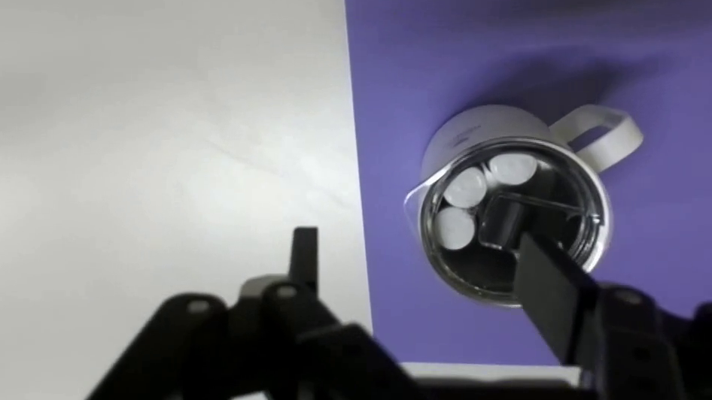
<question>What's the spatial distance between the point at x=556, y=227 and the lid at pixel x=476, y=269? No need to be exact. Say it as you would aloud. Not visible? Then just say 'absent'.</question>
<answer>Four centimetres</answer>
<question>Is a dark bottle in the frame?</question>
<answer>No</answer>
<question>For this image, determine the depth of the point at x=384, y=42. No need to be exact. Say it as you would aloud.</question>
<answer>Thirty-four centimetres</answer>
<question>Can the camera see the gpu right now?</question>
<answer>No</answer>
